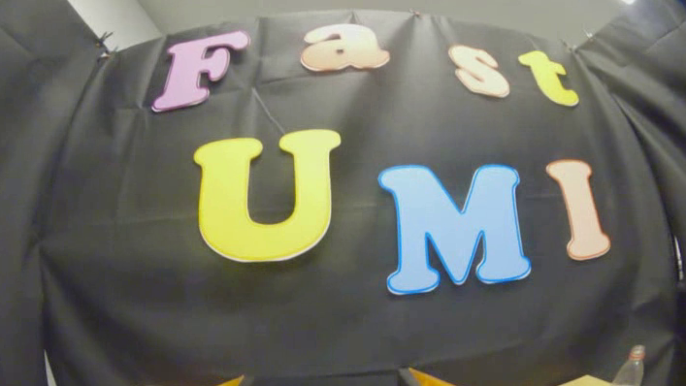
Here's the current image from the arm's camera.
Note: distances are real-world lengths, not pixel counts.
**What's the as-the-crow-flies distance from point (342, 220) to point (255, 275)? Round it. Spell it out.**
Nine inches.

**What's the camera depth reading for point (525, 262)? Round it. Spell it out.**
Twenty-five inches.

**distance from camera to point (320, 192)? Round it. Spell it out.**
Twenty-six inches.

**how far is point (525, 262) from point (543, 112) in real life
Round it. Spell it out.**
Twenty-two inches.

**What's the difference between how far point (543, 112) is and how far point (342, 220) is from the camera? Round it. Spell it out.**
Six inches.

